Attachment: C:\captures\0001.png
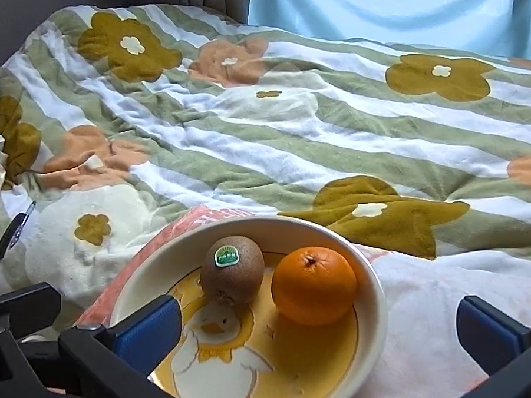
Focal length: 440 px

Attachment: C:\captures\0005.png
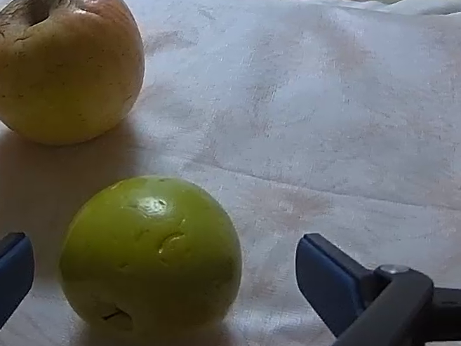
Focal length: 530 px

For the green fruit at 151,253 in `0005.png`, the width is 4.7 centimetres.
